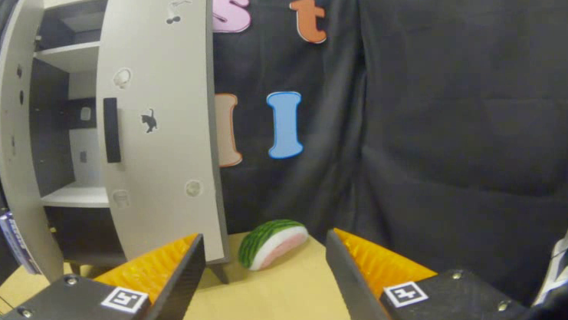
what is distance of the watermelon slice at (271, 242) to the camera Close to 0.78 m.
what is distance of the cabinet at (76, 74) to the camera Close to 0.56 m.
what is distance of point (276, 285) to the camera Close to 0.70 m.
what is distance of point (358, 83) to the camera Close to 1.14 m.
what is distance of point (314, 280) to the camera Close to 0.72 m.
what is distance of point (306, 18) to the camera Close to 0.98 m.
